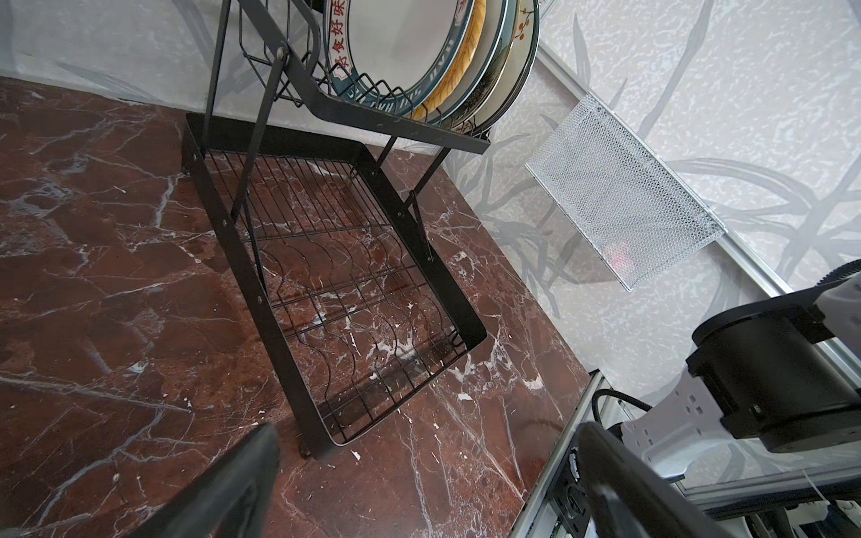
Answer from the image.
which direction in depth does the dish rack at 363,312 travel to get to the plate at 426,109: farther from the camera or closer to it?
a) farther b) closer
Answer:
b
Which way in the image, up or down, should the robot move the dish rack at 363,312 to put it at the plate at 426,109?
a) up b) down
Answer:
a
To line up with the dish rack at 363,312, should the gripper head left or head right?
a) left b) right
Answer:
a
